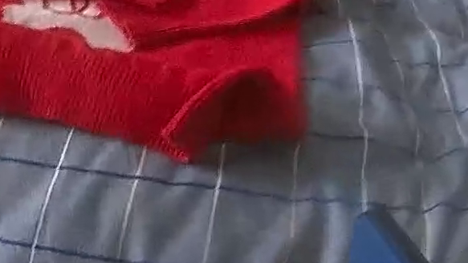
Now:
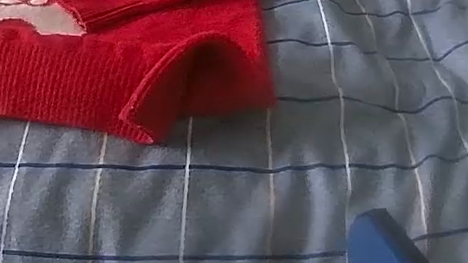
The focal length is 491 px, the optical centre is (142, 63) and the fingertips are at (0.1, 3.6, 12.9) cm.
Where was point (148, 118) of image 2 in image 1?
[186, 138]
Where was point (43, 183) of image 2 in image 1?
[82, 186]
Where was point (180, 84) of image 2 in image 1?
[219, 110]
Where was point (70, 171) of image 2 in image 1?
[108, 179]
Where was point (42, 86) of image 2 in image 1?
[89, 96]
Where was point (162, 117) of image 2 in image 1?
[199, 139]
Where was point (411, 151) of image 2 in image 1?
[424, 196]
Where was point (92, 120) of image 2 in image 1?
[134, 134]
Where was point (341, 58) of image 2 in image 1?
[370, 101]
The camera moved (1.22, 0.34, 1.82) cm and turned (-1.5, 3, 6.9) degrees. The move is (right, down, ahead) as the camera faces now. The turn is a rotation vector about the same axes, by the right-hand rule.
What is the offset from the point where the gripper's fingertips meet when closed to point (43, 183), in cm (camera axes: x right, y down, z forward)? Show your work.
Match in image 1: (82, 186)
Lens distortion: too large to triangulate
Depth by eye ≈ 24.7 cm
Right of the camera ≈ -5.1 cm
Down from the camera ≈ 6.2 cm
Offset = (right, down, depth) - fingertips = (-5.1, 6.2, 24.7) - (0.1, 3.6, 12.9) = (-5.2, 2.6, 11.8) cm
Between the fingers? no
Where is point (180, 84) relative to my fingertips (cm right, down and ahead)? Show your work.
Match in image 1: (219, 110)
Lens distortion: too large to triangulate
Depth by eye ≈ 25.3 cm
Right of the camera = (x - centre x) * depth / focal length = (180 - 142) * 25.3 / 491 = 2.0 cm
Down from the camera = (y - centre y) * depth / focal length = (84 - 63) * 25.3 / 491 = 1.1 cm
Offset = (right, down, depth) - fingertips = (2.0, 1.1, 25.3) - (0.1, 3.6, 12.9) = (1.9, -2.5, 12.4) cm
Between the fingers? no
